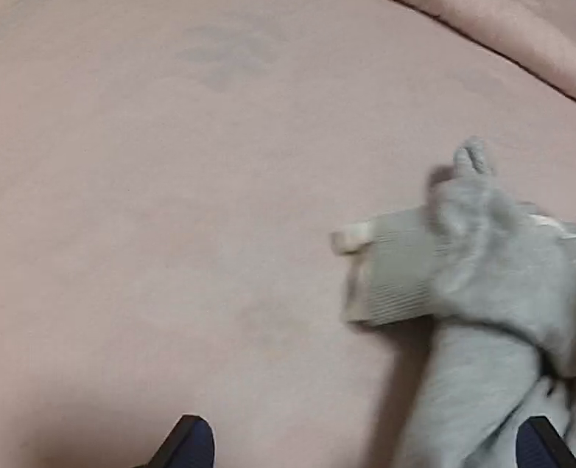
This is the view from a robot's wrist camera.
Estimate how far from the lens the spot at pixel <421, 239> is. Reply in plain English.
0.226 meters, roughly.
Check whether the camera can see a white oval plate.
No.
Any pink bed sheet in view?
Yes.
